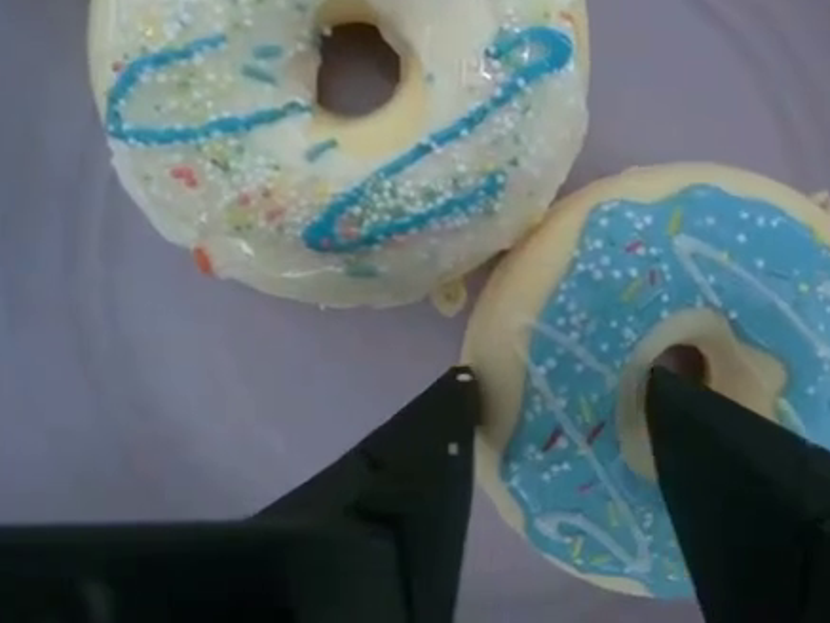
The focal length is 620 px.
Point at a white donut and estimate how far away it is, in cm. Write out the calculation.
Position in the image: (335, 207)
Edges: (105, 122), (585, 122)
Size in the image = 585 - 105 = 480 px
True size ~ 7.4 cm
Distance from the camera = focal length * true size / size in the image = 620 * 7.4 / 480 = 9.6 cm
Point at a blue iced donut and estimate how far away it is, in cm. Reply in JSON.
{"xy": [684, 255], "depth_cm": 10.0}
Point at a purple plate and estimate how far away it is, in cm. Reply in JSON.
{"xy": [132, 392], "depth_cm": 12.5}
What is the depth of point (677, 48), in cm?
12.1
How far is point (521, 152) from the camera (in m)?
0.098
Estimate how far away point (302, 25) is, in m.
0.095
